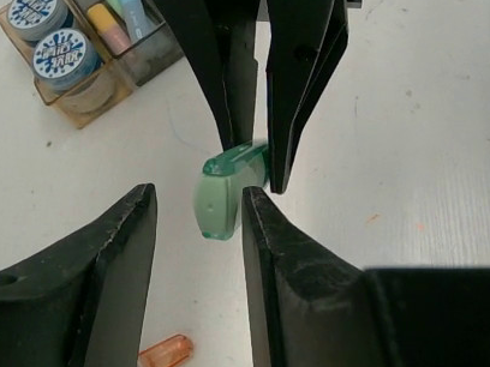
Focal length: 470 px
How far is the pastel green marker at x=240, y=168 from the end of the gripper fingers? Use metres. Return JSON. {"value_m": 0.018}
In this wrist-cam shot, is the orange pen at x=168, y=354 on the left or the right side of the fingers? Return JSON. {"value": "left"}
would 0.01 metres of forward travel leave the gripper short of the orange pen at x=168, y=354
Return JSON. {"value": true}
